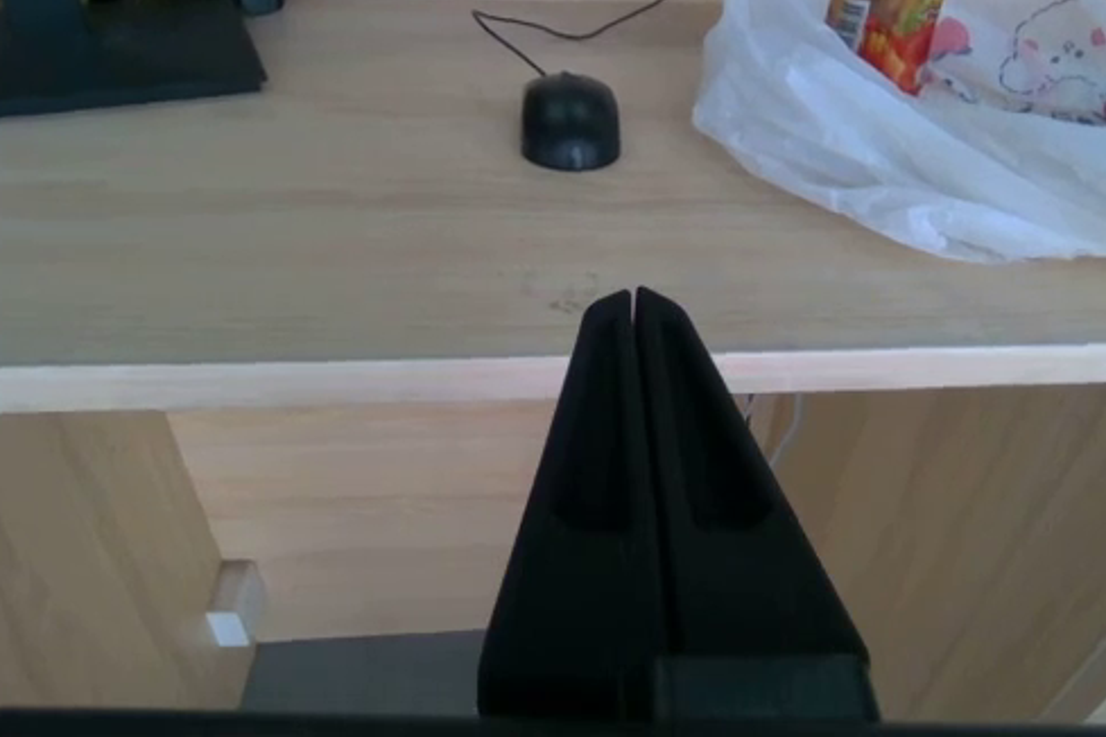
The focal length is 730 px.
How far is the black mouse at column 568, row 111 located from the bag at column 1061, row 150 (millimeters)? 217 mm.
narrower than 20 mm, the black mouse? Nope.
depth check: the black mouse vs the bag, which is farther The black mouse.
